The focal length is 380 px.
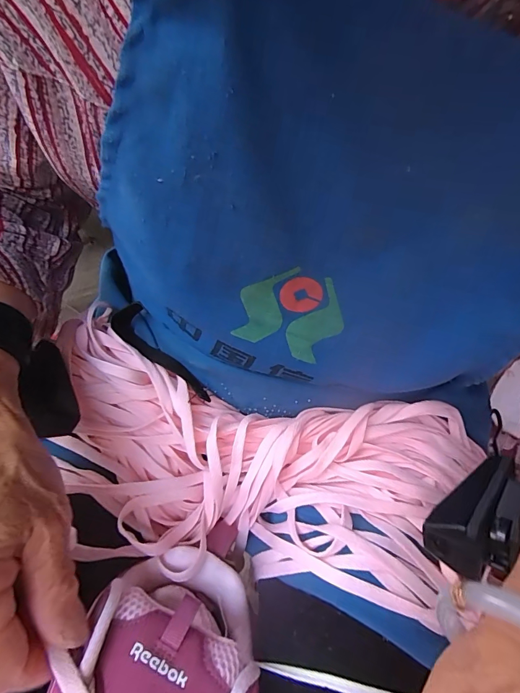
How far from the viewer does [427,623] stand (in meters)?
0.209

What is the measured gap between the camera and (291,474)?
268 mm

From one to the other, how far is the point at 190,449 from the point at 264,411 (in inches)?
2.51

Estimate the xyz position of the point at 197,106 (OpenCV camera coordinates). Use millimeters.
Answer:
(-25, -99, 155)

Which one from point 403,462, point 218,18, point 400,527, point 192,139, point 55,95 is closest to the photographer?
point 218,18

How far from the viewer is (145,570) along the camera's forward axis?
0.248 meters

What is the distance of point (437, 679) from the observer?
0.125 m

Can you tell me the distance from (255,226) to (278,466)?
0.530 ft

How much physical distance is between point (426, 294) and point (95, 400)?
0.754 feet

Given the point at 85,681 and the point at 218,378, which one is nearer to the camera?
the point at 85,681

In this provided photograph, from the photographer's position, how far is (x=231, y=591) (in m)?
0.237

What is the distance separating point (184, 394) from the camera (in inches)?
10.84

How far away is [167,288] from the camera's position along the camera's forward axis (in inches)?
9.29

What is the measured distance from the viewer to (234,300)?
23.2cm

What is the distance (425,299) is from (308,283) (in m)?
0.064

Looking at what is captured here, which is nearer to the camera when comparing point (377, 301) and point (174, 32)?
point (174, 32)

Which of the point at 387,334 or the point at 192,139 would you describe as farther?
the point at 387,334

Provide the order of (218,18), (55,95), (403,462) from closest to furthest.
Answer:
(218,18), (55,95), (403,462)

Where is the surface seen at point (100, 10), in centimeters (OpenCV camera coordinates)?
(-6.7, -14.1, 15.9)

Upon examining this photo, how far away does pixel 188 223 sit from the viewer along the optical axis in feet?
0.641

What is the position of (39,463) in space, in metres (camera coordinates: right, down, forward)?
(-0.107, 0.057, 0.184)

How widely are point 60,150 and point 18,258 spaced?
78 millimetres

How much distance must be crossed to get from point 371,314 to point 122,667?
8.61 inches
